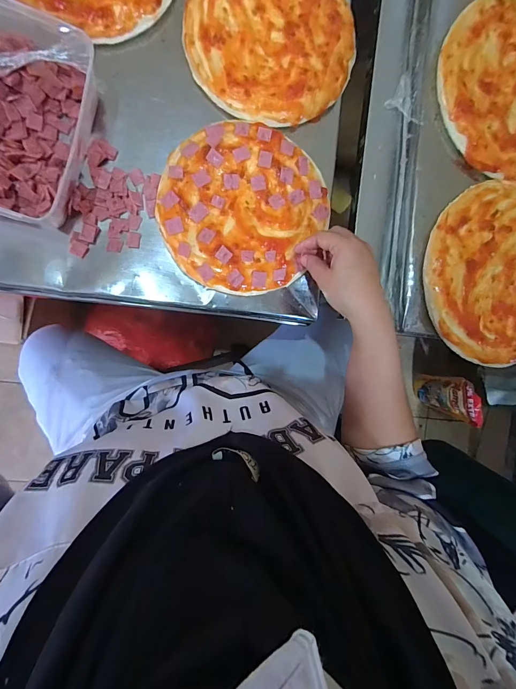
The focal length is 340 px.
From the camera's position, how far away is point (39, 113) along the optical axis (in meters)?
0.372

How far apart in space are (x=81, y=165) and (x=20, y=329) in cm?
53.7

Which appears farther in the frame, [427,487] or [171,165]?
[171,165]

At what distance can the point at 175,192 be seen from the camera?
0.388 meters

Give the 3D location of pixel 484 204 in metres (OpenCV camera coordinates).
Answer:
(0.249, -0.154, 0.371)

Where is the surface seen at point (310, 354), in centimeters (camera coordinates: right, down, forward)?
(9.6, 1.8, 61.1)

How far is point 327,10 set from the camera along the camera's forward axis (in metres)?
0.401

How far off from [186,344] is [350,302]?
2.487 feet

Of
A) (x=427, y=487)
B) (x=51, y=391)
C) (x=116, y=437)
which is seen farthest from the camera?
(x=51, y=391)

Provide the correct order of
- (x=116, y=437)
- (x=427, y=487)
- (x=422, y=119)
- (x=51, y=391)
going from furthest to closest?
(x=51, y=391)
(x=422, y=119)
(x=427, y=487)
(x=116, y=437)

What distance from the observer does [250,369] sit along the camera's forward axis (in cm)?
58.5

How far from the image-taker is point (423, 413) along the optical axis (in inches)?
50.22

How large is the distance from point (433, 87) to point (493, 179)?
123 millimetres

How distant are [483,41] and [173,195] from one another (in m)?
0.375

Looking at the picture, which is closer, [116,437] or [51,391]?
[116,437]

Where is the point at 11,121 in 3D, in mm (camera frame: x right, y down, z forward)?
(-266, -241, 364)

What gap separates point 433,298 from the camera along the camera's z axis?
1.209ft

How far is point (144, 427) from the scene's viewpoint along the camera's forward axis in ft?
0.977

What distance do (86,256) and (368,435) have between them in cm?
37.8

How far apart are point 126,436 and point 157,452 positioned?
0.124ft

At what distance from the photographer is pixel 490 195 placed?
1.227ft

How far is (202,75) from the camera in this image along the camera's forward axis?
39.3cm
